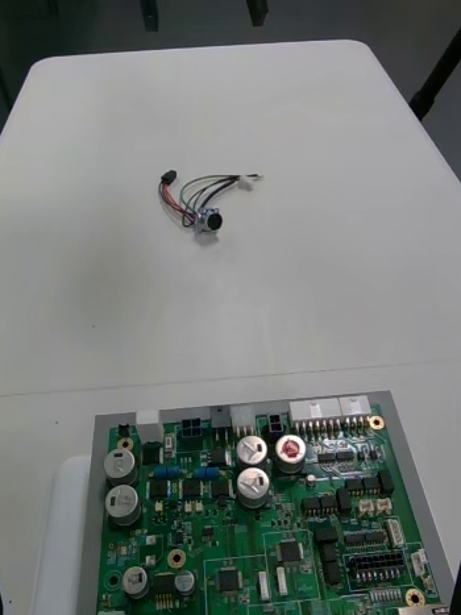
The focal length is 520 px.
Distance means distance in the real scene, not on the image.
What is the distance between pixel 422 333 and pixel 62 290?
41.6 cm

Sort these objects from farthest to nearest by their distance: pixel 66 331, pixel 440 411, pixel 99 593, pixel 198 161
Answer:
pixel 198 161, pixel 66 331, pixel 440 411, pixel 99 593

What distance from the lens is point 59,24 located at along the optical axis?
10.998 ft

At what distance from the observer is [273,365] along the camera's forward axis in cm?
53.3

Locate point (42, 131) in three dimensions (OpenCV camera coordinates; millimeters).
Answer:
(-324, -305, 892)

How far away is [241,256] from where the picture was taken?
654mm

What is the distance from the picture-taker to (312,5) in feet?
11.30

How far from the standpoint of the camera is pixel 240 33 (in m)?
3.15

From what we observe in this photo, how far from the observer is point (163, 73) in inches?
40.97

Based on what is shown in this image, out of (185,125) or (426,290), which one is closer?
(426,290)

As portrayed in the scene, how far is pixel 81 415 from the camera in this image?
498 mm

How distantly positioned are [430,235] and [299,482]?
0.48m

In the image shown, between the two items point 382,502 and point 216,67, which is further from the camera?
point 216,67

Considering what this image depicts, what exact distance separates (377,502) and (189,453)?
111mm

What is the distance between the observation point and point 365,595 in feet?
0.84

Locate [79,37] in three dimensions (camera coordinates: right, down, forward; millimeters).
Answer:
(-932, -1671, 3188)

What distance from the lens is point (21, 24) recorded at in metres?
3.37

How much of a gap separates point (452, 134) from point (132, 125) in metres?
1.90

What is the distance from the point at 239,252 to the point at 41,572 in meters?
0.44

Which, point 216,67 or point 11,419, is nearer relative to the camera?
point 11,419

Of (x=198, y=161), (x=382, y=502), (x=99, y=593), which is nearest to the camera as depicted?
(x=99, y=593)

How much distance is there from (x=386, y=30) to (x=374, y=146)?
9.098 feet

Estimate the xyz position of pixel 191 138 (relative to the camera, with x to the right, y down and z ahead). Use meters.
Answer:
(-0.064, -0.279, 0.858)
